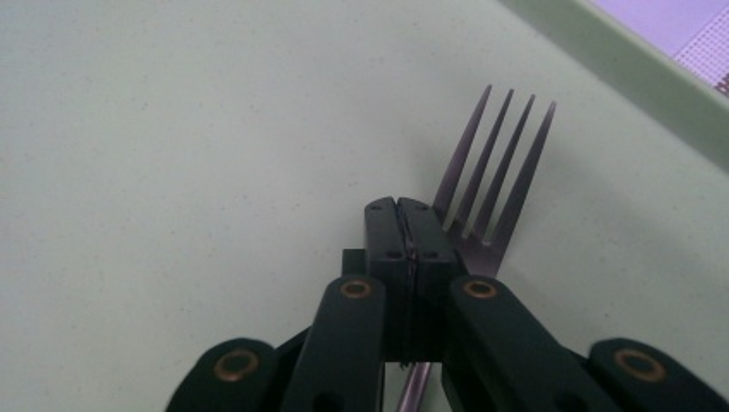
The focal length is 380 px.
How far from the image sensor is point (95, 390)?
0.115 metres

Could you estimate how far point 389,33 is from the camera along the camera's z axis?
127mm

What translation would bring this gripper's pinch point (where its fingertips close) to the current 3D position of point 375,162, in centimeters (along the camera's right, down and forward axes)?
(-0.5, -2.0, 0.7)

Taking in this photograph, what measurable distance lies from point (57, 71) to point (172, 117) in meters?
0.054

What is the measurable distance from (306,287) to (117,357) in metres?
0.064

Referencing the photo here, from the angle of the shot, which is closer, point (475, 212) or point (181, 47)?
point (475, 212)

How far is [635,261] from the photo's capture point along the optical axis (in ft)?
0.345

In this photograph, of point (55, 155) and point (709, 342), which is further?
point (55, 155)

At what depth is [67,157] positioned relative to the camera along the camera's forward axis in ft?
0.435

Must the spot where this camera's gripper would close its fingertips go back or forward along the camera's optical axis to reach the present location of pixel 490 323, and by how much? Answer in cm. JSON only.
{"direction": "back", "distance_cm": 5.2}

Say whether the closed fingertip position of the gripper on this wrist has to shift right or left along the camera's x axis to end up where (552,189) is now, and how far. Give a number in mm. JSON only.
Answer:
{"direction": "right", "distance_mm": 48}

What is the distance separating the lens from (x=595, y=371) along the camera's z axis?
0.177ft

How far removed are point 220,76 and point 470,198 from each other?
0.313 ft

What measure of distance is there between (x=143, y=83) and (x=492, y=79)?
123 mm

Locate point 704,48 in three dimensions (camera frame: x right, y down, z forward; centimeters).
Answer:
(10.7, -4.9, 11.7)

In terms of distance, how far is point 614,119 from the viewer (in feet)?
0.369

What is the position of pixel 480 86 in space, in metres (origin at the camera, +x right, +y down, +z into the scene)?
(0.038, -0.038, 0.120)

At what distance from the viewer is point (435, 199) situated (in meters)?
0.113

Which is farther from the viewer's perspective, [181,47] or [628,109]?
[181,47]

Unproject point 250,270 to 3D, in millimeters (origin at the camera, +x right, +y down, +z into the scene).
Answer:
(-36, 20, 118)

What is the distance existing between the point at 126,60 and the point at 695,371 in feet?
0.674

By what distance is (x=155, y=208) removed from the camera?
12.5cm

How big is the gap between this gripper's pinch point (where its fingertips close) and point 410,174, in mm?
18

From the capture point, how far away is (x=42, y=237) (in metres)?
0.127

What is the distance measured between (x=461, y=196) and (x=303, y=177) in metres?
0.050
